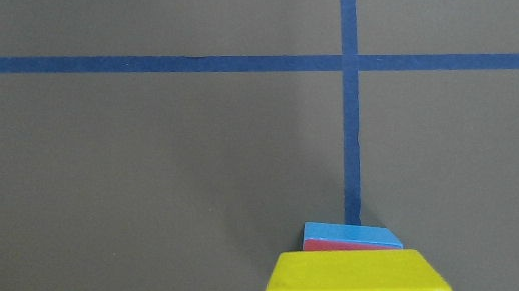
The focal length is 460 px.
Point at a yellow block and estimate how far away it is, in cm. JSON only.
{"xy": [324, 286], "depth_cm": 14.0}
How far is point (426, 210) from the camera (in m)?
0.278
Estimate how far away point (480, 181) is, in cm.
28.1
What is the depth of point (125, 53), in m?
0.284
